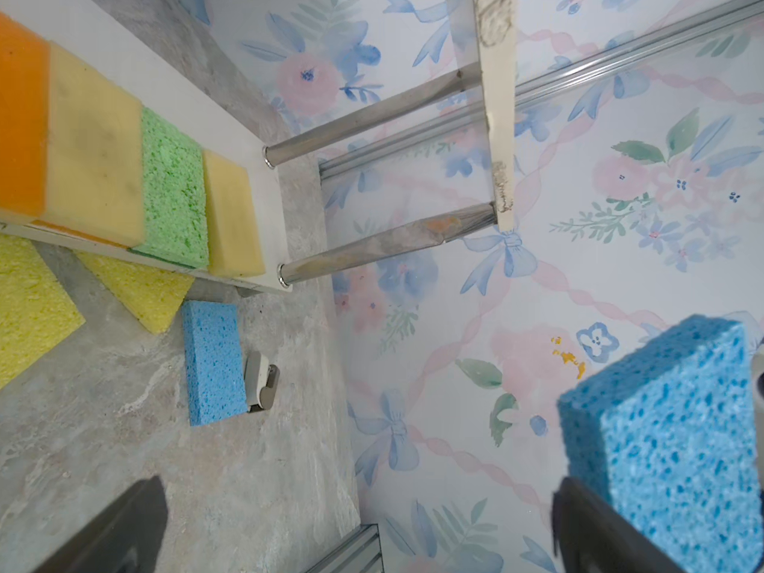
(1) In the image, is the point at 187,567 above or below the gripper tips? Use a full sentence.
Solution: In the image, the point at 187,567 is below the gripper tips.
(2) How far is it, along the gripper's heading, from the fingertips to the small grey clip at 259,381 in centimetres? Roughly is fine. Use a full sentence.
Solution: The approach-axis offset between the TCP and the small grey clip at 259,381 is 32 cm.
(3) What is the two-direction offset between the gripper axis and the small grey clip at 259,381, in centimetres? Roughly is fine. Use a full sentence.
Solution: The gripper should go 12 cm to the left and 25 cm down.
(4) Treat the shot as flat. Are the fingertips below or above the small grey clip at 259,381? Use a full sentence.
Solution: In the shot, the fingertips are below the small grey clip at 259,381.
